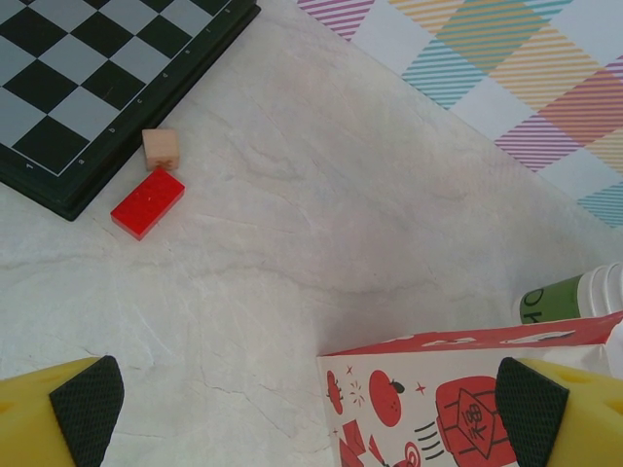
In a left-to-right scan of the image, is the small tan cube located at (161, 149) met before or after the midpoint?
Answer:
before
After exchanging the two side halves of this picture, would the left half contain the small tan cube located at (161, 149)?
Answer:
no
